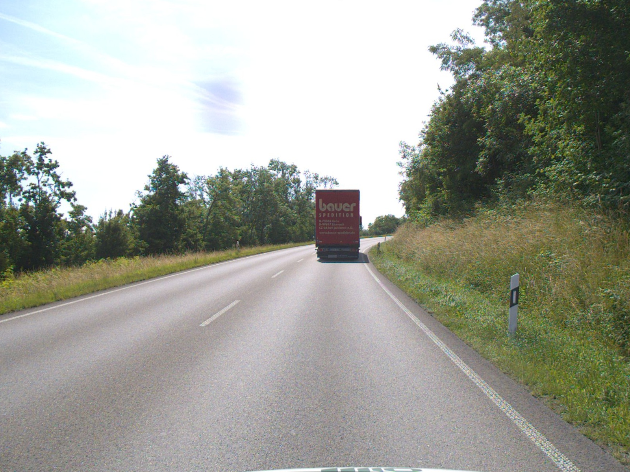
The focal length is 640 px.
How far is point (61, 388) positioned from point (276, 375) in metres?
2.21

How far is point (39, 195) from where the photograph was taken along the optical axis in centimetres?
4763

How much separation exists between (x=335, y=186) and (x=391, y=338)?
1042 inches

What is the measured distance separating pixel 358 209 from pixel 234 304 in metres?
22.1

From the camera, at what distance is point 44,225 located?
4644 centimetres

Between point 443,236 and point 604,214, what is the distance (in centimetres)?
1317

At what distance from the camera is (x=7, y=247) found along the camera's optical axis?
3945 cm

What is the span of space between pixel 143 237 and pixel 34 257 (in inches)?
960

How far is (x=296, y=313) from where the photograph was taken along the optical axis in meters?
12.4

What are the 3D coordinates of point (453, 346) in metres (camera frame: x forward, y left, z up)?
(8.78, -1.92, -1.47)

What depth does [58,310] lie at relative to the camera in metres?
13.4

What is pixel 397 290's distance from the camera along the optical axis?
57.7ft

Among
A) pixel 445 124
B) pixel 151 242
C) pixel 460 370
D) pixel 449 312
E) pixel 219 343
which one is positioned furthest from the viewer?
pixel 151 242

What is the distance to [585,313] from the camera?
10417 mm

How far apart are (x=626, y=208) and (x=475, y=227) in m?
10.5

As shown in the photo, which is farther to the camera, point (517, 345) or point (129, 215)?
point (129, 215)

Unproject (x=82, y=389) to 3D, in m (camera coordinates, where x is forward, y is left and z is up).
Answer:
(6.41, 2.30, -1.46)

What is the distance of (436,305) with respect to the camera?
13.8 metres

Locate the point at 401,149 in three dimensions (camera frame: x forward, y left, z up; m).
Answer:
(46.02, -6.30, 6.02)

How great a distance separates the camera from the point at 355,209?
35.8m

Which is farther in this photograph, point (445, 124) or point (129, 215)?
point (129, 215)

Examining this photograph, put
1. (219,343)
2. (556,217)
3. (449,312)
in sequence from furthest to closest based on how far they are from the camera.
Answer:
(556,217) > (449,312) > (219,343)

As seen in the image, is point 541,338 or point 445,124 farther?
point 445,124
